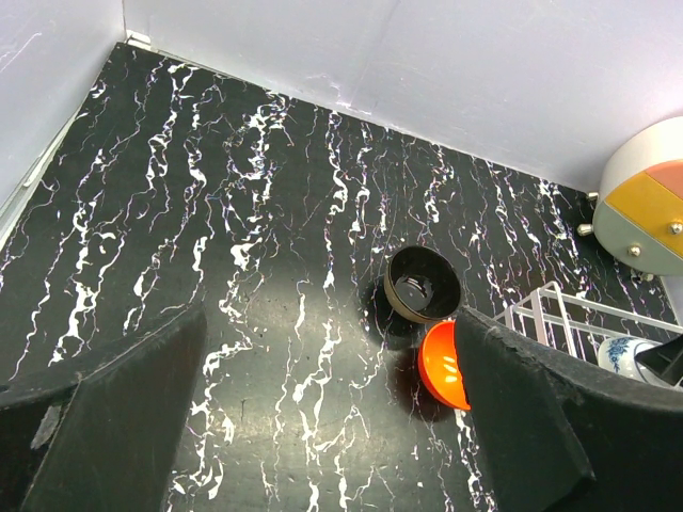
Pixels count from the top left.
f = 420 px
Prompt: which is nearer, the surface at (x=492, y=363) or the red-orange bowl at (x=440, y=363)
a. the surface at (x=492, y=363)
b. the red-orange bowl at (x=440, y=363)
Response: a

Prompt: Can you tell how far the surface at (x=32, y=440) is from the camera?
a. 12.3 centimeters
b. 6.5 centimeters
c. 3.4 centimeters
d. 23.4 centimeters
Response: b

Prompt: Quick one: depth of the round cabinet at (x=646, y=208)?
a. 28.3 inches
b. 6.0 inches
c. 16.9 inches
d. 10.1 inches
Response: a

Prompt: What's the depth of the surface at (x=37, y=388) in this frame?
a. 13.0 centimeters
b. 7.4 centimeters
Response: b

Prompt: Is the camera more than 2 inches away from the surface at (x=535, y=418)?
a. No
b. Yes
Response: b

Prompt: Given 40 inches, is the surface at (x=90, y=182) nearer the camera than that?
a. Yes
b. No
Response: a

